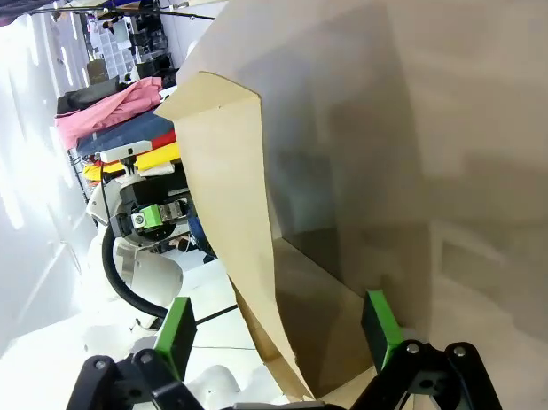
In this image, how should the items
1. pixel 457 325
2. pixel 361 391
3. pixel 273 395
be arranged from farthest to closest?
pixel 273 395 → pixel 361 391 → pixel 457 325

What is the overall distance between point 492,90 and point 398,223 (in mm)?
101

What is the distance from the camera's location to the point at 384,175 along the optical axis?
174 mm

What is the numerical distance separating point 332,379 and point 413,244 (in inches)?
3.94

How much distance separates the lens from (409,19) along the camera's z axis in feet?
0.36

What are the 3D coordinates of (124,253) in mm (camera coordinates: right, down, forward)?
(-222, 72, 440)

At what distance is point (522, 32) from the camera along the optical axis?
70 mm

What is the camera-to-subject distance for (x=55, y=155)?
416.1 cm

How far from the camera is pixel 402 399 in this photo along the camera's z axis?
77mm

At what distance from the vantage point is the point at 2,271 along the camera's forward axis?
6.306 ft

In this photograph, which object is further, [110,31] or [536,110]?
[110,31]

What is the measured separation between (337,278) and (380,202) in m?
0.13

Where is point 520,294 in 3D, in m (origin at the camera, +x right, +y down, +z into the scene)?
(0.107, 0.039, 0.107)

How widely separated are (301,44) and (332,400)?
23.5 cm

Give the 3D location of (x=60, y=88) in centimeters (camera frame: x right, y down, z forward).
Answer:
(-426.8, -234.4, 516.1)

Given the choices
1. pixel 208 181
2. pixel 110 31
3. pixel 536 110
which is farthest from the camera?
pixel 110 31

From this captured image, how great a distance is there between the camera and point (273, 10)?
209 mm

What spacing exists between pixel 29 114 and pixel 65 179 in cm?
128.0

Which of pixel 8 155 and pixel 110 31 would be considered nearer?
pixel 8 155

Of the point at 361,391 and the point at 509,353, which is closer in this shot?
the point at 509,353

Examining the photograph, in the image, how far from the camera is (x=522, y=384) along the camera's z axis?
11.0cm

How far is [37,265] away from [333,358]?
3.47 m

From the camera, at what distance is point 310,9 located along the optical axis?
169 mm
